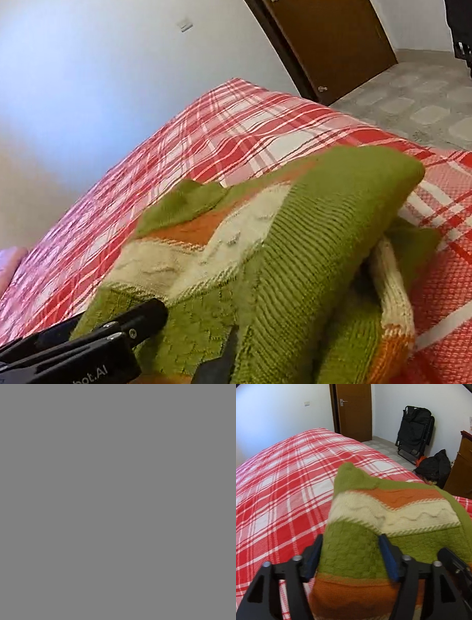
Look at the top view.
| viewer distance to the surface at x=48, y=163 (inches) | 80 |
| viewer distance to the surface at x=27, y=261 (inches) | 45 |
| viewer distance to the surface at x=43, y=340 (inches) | 6 |
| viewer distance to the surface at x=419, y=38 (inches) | 73 |
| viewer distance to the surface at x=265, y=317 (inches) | 3 |
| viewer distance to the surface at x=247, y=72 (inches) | 83 |
